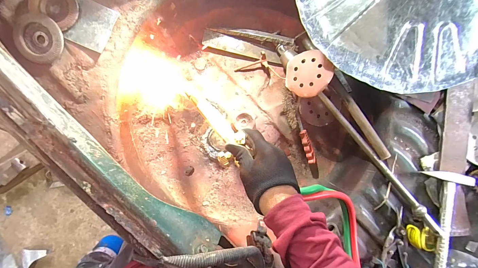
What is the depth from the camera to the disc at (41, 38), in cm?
42.8
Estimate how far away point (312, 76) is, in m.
0.55
